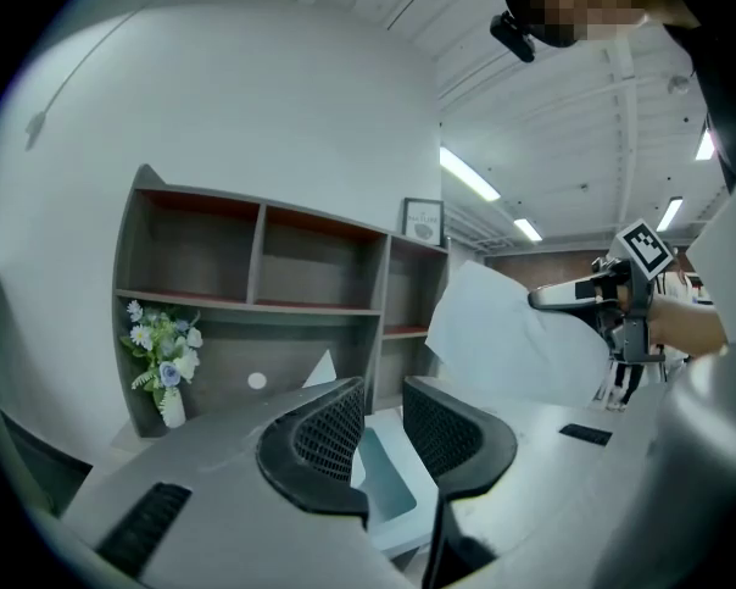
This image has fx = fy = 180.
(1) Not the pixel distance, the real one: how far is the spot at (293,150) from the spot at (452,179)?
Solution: around 2.699 metres
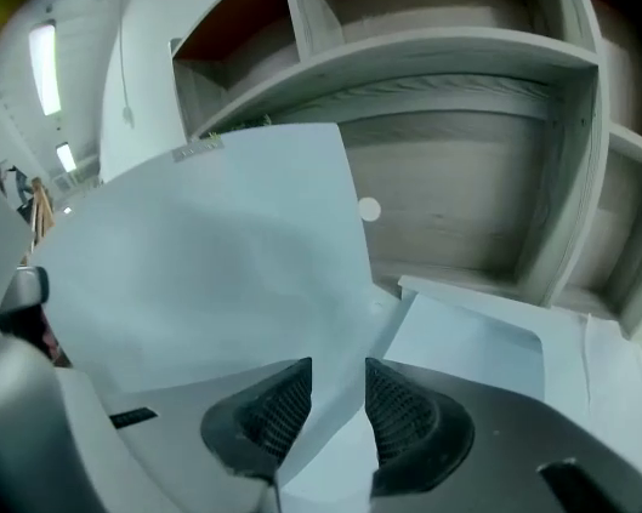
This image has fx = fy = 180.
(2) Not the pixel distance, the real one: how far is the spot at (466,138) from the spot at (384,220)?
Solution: around 0.200 metres
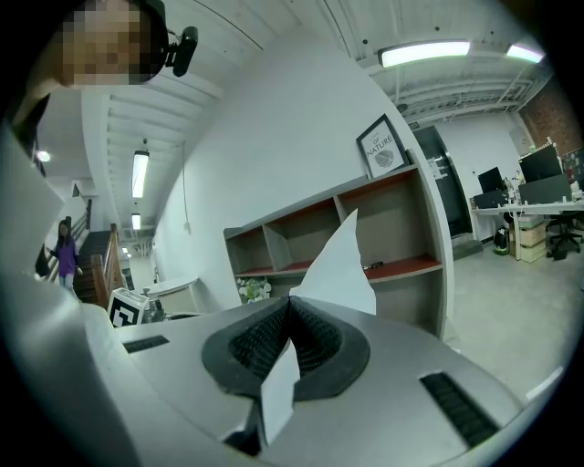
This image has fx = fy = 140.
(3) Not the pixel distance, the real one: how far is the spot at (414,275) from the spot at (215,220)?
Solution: around 1.246 metres
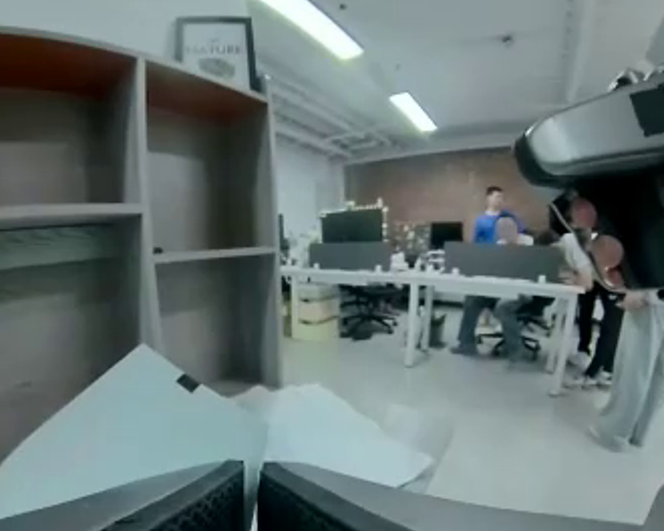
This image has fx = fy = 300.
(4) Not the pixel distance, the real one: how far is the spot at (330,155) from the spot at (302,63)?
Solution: around 2.584 metres
